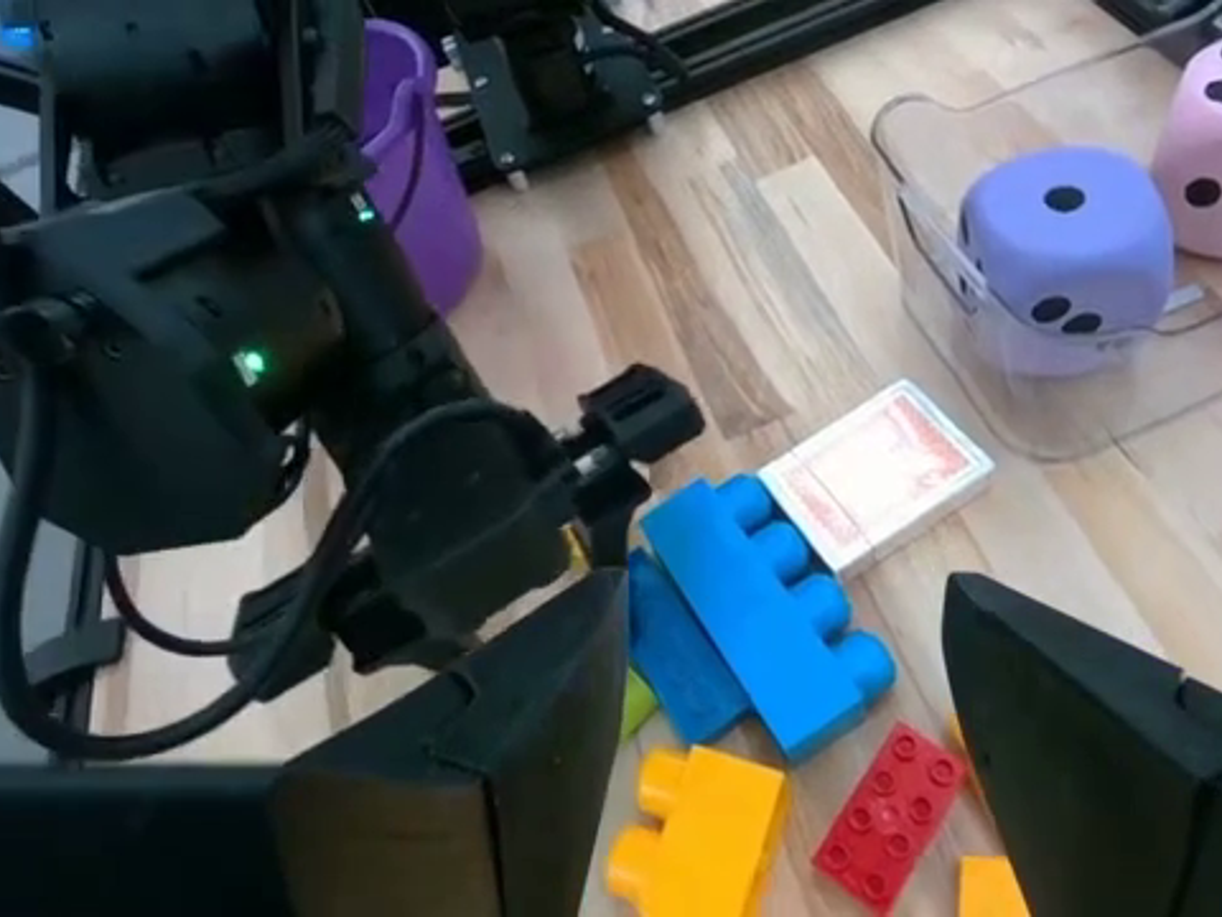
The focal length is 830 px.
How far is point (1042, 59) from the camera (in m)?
0.549
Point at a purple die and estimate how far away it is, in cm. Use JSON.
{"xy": [1062, 215], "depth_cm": 36.1}
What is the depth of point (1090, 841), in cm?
7.2
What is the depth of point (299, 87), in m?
0.219
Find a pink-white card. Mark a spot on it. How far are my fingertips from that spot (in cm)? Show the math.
Where the fingertips would meet: at (792, 602), depth ≈ 10.9 cm
Pink-white card: at (889, 467), depth ≈ 38.8 cm
Ahead = object depth − fingertip depth = 38.8 − 10.9 = 27.9 cm
Right of the fingertips ≈ 7.3 cm
Down from the fingertips ≈ -1.6 cm
Total distance = √(ahead² + right² + down²) = √(27.9² + 7.3² + (-1.6)²) = 28.9 cm
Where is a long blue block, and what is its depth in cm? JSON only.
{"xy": [815, 671], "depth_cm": 33.4}
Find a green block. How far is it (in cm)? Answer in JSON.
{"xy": [645, 696], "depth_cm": 35.7}
